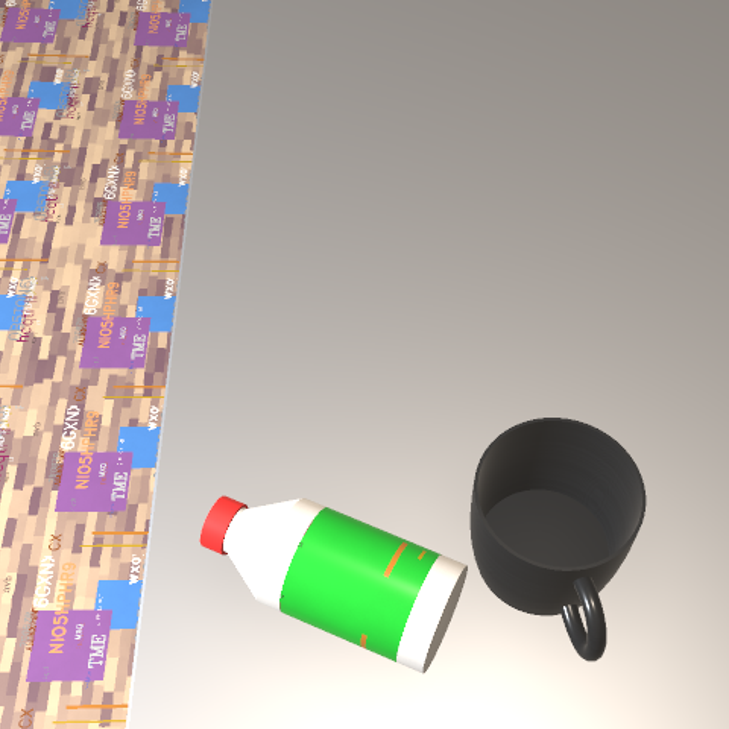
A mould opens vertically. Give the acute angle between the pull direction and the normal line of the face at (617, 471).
89°
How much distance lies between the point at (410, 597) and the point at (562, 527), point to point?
0.126 m
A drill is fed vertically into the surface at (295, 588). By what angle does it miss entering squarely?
53°
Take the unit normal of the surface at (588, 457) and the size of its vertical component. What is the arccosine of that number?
87°
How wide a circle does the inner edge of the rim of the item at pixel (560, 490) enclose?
0.088 m
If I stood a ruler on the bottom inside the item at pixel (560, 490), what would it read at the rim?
0.069 m
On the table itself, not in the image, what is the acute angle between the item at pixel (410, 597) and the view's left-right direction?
25°
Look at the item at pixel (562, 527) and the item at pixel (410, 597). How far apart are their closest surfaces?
0.009 m
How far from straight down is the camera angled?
35°
